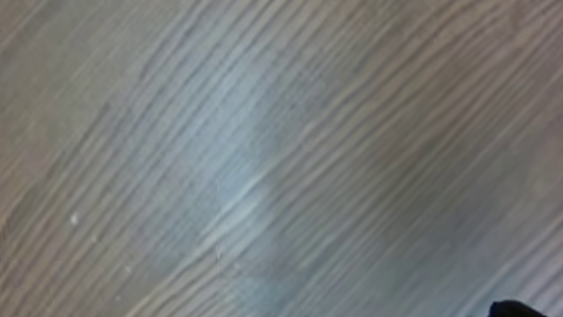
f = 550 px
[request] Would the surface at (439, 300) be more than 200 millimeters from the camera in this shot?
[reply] yes
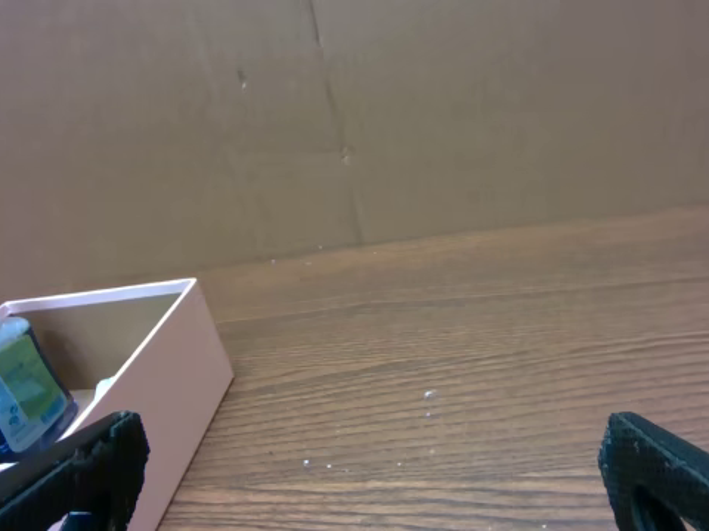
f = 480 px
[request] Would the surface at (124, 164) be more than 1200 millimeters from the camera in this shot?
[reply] no
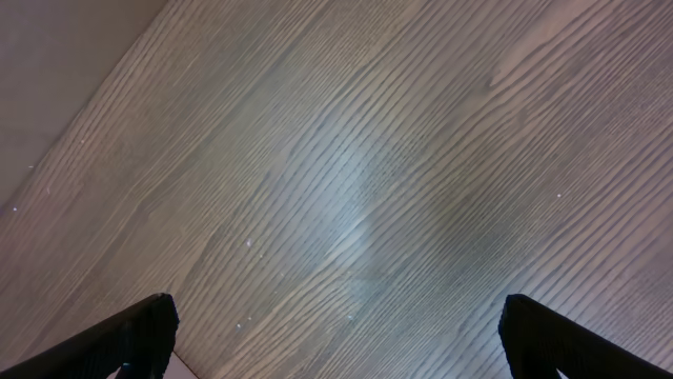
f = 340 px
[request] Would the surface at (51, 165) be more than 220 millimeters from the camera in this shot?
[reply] yes
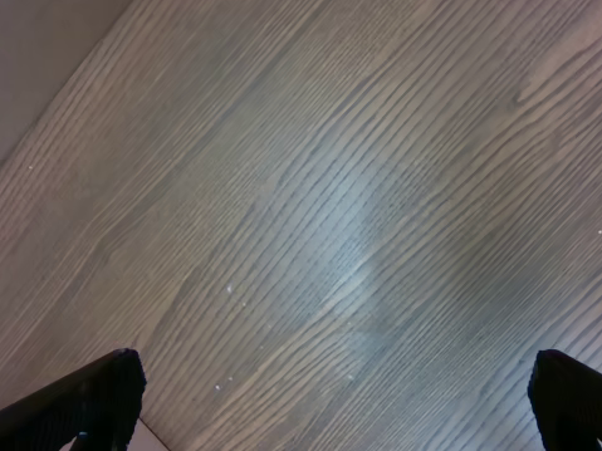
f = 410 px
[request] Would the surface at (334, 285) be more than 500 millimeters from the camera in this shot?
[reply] no
